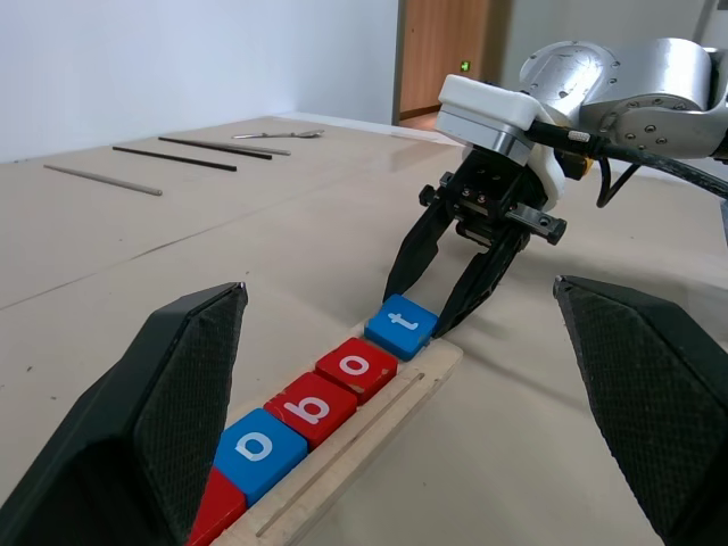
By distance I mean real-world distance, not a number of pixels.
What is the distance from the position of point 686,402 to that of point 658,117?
0.796 ft

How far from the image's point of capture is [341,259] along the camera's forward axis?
1.091 ft

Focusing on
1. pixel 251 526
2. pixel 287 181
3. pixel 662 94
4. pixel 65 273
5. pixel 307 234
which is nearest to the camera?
pixel 251 526

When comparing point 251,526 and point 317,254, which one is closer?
point 251,526

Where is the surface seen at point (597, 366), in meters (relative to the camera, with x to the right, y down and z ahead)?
(0.045, 0.018, 0.085)

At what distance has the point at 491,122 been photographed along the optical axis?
0.676 feet

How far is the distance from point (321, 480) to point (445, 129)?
0.549ft

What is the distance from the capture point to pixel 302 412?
183 mm

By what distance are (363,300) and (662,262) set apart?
25.3 cm

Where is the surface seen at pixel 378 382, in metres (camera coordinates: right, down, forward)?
(0.006, 0.049, 0.204)

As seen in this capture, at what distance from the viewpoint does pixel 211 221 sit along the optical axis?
39.5cm

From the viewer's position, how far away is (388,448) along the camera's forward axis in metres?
0.183

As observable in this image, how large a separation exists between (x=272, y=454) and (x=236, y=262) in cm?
18.7

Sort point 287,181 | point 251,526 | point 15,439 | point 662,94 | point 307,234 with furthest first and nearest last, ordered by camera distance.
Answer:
point 287,181
point 307,234
point 662,94
point 15,439
point 251,526

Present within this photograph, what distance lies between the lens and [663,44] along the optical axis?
0.830 ft

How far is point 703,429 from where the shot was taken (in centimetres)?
6.1

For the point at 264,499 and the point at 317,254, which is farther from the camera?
the point at 317,254

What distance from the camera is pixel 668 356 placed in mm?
67

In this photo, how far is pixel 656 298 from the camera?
0.256 feet

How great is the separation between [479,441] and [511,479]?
0.021 meters

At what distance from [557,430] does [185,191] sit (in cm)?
41.6

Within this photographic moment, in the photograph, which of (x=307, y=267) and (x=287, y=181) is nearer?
(x=307, y=267)

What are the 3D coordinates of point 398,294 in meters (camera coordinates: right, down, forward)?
(0.021, 0.011, 0.270)
